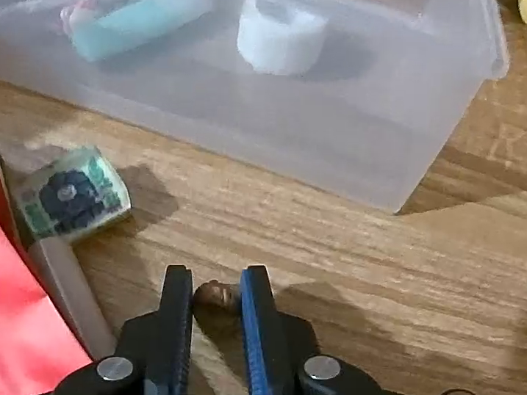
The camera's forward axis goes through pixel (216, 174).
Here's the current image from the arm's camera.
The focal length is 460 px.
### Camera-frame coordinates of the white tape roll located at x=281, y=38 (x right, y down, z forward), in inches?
(0.8, -1.4, 4.7)

